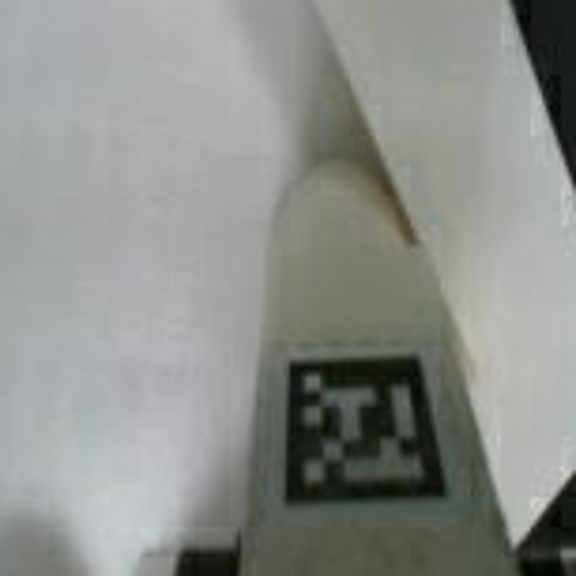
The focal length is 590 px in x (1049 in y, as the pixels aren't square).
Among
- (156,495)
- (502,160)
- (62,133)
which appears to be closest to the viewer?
(502,160)

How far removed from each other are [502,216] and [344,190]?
32 mm

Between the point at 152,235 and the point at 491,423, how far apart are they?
7.9cm

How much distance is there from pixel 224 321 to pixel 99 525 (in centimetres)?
4.5

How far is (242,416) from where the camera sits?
15.1 centimetres

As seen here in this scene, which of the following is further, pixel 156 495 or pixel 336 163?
pixel 156 495

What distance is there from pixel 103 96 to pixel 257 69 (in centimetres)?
3.3

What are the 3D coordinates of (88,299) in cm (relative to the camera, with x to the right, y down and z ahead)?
(-4.6, 0.1, 14.2)

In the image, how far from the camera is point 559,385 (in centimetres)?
12.4

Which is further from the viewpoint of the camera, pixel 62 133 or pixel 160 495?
pixel 160 495

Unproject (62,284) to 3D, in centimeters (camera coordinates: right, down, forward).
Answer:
(-5.2, -0.1, 14.1)

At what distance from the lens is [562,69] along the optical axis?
136 mm

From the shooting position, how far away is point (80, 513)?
0.155 m

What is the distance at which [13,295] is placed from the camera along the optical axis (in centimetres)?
14.1

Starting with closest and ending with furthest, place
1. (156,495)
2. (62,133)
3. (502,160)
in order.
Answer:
(502,160)
(62,133)
(156,495)

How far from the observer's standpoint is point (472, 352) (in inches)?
4.74

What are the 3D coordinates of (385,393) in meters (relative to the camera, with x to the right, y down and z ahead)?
(0.013, 0.008, 0.078)

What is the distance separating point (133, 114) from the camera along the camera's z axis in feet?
0.435

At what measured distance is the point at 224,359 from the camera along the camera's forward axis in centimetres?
14.7

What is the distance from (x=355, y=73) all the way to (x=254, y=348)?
2.17 inches

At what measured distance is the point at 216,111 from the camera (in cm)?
13.3

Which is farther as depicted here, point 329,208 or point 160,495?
point 160,495
